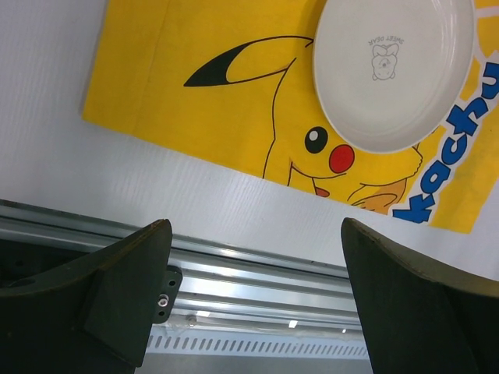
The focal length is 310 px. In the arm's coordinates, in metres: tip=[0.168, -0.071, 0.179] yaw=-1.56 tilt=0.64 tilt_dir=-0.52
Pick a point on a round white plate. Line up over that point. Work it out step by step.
Round white plate: pixel (392, 58)
Where the gripper would land: (197, 155)
Error right in the image ~ 0.216 m
Error up in the image ~ 0.091 m
Image right, in the arm's axes = (cos(yaw), sin(yaw)) = (cos(-1.56), sin(-1.56)) = (0.011, -1.000)
Image up, in the arm's axes = (-sin(yaw), cos(yaw)) = (1.000, 0.011)
Move = error right * image right + error up * image up = 0.216 * (0.011, -1.000) + 0.091 * (1.000, 0.011) = (0.093, -0.215) m
Target = tip + move = (0.168, -0.071) + (0.093, -0.215) = (0.261, -0.286) m
Distance to move = sqrt(0.093**2 + (-0.215)**2) = 0.234 m
Lined up already (within 0.02 m)? 0.234 >= 0.02, so no
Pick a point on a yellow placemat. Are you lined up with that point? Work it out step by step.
Yellow placemat: pixel (205, 79)
Where the gripper would land: (197, 155)
Error right in the image ~ 0.012 m
Error up in the image ~ 0.070 m
Image right, in the arm's axes = (cos(yaw), sin(yaw)) = (cos(-1.56), sin(-1.56)) = (0.011, -1.000)
Image up, in the arm's axes = (-sin(yaw), cos(yaw)) = (1.000, 0.011)
Move = error right * image right + error up * image up = 0.012 * (0.011, -1.000) + 0.070 * (1.000, 0.011) = (0.070, -0.011) m
Target = tip + move = (0.168, -0.071) + (0.070, -0.011) = (0.238, -0.082) m
Distance to move = sqrt(0.070**2 + (-0.011)**2) = 0.071 m
Lined up (within 0.02 m)? 0.071 >= 0.02, so no
